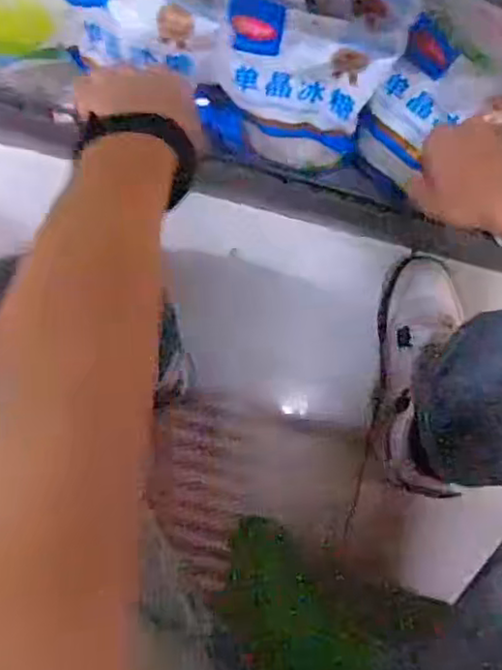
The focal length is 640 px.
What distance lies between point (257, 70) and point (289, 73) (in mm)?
25

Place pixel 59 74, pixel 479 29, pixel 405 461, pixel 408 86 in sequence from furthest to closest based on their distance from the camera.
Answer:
pixel 405 461
pixel 59 74
pixel 408 86
pixel 479 29

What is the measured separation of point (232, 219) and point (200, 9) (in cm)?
43.1

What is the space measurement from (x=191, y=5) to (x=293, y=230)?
0.447 meters

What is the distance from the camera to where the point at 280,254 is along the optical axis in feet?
2.850

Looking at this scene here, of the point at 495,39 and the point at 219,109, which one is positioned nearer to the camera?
the point at 495,39

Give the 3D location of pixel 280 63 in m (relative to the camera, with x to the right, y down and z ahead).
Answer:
(0.023, -0.208, 0.475)

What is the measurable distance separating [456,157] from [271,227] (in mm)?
438

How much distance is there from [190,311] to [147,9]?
0.489 metres

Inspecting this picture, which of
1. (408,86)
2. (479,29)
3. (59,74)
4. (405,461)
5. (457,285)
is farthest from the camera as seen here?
(457,285)

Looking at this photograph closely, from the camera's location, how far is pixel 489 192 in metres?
0.414

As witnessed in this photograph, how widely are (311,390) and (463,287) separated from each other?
0.260 m

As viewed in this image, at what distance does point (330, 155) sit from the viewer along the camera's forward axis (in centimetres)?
57.3

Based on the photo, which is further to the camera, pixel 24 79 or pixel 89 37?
pixel 24 79

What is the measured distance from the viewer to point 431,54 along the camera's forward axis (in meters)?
0.462

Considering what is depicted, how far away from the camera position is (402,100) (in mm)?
505

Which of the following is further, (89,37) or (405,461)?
(405,461)

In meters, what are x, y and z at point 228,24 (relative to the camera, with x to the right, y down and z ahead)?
(-0.016, -0.224, 0.447)

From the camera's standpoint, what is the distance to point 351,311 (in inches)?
34.44

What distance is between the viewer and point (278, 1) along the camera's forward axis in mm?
428

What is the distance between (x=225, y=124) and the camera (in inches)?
22.75

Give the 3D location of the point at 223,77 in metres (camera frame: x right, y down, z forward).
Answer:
(-0.022, -0.204, 0.495)

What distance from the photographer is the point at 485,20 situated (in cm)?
44.4
